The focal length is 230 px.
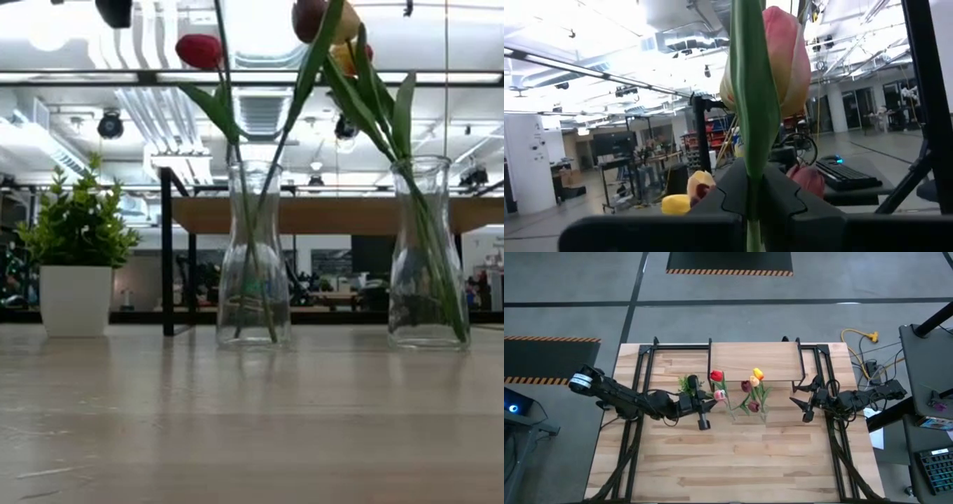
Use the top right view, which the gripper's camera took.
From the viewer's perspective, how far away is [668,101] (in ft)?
16.143

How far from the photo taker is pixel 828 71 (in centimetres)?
466.9

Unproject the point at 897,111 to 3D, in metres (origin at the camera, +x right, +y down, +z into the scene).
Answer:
(3.481, -0.348, 4.695)

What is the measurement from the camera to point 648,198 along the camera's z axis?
12.481 ft

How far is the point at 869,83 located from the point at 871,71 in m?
0.238

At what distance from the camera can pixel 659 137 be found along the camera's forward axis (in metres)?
4.508

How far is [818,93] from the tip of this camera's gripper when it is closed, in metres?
4.995

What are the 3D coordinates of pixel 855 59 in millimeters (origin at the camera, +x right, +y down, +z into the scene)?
(2588, -1424, 4680)

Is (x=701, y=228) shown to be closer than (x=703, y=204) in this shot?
Yes

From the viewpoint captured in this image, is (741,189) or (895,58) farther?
(895,58)

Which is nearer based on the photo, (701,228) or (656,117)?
(701,228)

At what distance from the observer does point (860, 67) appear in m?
4.675

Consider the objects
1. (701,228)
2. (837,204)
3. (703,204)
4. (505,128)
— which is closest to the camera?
(701,228)

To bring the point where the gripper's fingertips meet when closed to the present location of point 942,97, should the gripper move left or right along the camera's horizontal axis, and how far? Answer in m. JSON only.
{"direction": "right", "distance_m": 0.418}

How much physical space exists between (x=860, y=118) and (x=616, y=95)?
5.153 meters

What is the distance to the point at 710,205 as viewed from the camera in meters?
0.062

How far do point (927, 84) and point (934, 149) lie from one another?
14.6 cm

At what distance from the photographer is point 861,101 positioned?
471.4cm

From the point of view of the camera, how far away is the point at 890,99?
4699mm

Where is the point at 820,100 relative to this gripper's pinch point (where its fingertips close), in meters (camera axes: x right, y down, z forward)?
(1.858, -0.596, 4.578)

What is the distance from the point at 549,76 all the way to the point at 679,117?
2498 mm

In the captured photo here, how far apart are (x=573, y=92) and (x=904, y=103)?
693.3cm

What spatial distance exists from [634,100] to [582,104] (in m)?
1.089

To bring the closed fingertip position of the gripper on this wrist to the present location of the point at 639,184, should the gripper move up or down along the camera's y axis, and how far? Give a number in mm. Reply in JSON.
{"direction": "down", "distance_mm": 937}

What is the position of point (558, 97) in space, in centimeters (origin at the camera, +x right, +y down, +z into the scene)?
(-357.9, -65.4, 467.8)

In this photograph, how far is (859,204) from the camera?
0.744 m

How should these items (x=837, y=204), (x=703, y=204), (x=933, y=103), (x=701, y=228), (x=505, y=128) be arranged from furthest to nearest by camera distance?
(x=505, y=128), (x=837, y=204), (x=933, y=103), (x=703, y=204), (x=701, y=228)
